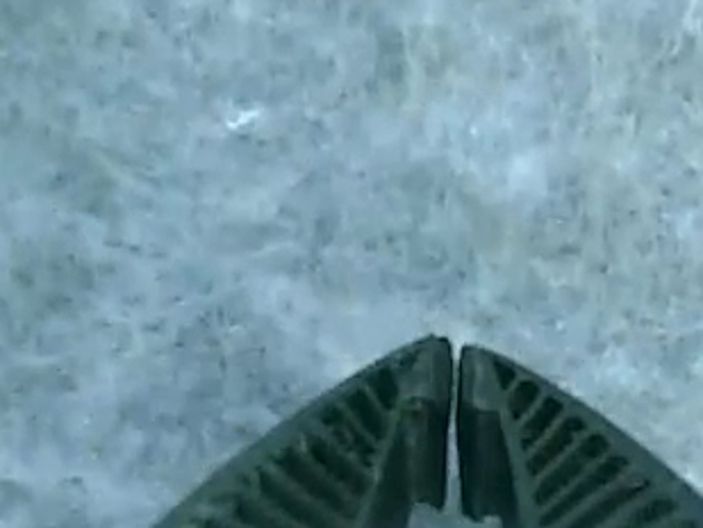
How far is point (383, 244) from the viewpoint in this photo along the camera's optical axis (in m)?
0.138

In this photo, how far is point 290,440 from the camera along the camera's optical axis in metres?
0.108

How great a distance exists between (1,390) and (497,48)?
0.261 ft

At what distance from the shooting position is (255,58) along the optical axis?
0.143 meters

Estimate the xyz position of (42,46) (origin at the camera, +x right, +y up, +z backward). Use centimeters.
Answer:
(-4.2, 3.0, -14.9)

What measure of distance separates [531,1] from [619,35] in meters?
0.013

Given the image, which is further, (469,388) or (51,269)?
(51,269)

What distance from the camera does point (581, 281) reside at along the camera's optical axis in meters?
0.133

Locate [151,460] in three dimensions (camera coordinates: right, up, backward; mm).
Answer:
(-25, -25, -142)

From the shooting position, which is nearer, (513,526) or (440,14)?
(513,526)

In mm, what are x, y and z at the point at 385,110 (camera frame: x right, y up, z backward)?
(4, 21, -139)

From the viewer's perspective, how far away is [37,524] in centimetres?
14.5

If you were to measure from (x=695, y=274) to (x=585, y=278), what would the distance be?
14 mm

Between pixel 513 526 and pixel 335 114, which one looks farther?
pixel 335 114

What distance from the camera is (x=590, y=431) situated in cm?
10.6

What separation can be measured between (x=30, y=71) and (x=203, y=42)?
0.024 meters

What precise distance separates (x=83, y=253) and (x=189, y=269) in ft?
0.048

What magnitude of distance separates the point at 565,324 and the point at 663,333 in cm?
1.3

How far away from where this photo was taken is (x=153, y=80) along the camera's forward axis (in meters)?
0.146

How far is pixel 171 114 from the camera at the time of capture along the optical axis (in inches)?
5.71

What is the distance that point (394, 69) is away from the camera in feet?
0.457
